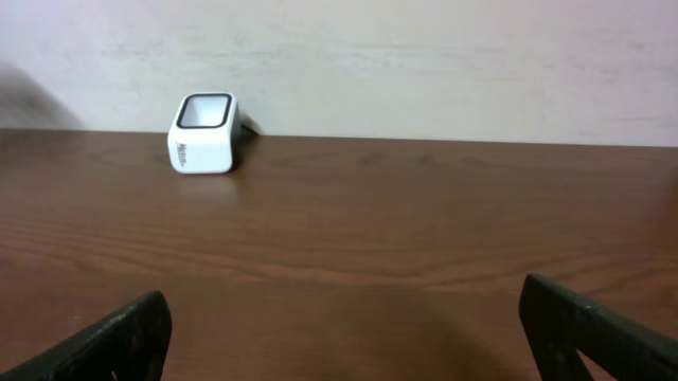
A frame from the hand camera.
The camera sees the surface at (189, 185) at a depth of 46.2 centimeters.
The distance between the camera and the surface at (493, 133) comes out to 57.4 centimeters.
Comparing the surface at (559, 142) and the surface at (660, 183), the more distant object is the surface at (559, 142).
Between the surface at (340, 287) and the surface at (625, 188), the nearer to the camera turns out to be the surface at (340, 287).
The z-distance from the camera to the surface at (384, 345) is 26.6 centimeters.
